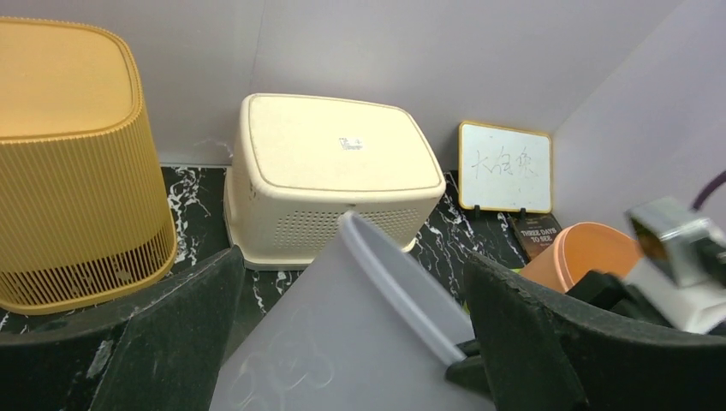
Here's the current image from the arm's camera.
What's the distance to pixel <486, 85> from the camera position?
I'd estimate 81.5 centimetres.

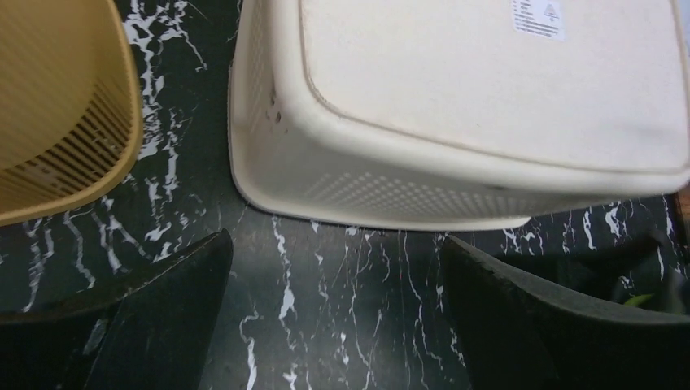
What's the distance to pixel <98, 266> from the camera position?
I'd estimate 29.8 centimetres.

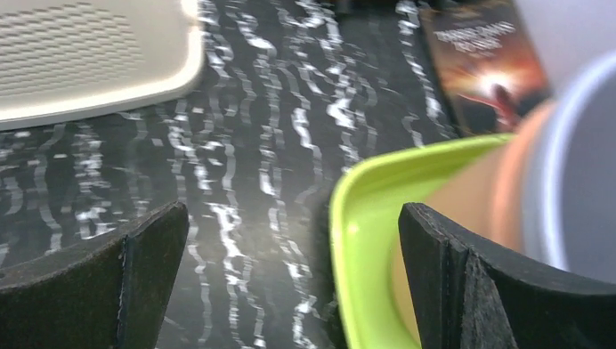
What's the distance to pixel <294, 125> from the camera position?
I'd estimate 47.1 centimetres.

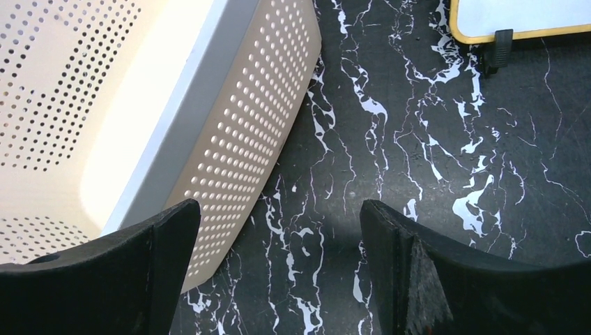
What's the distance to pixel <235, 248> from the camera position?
I'd estimate 34.4 centimetres.

